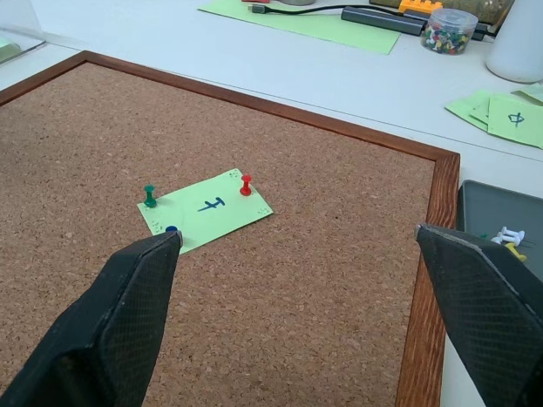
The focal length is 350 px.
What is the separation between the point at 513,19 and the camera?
0.39m

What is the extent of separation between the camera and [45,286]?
17.8 cm

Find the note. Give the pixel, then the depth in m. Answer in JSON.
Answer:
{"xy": [207, 208], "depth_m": 0.223}

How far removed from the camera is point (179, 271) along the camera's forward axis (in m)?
0.19

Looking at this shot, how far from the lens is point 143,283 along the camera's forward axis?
0.234ft

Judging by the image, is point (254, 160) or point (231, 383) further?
point (254, 160)

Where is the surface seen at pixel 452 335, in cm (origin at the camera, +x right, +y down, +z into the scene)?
(4.4, 3.2, 8.4)

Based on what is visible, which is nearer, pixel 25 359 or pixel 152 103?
pixel 25 359

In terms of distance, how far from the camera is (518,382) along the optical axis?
6.3cm

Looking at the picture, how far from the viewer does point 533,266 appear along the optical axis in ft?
0.69

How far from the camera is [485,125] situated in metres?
0.34

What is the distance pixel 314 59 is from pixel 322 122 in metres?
0.14

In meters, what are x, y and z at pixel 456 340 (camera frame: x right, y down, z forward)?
(0.044, 0.033, 0.082)

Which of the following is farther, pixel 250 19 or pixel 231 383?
pixel 250 19

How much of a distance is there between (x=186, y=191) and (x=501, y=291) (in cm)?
19.7

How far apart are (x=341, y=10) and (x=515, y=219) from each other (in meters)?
0.43

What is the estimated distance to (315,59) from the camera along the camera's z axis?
0.40m

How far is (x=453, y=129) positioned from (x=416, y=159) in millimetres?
85

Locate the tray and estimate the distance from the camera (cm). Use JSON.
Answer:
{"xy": [502, 220], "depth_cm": 23.7}
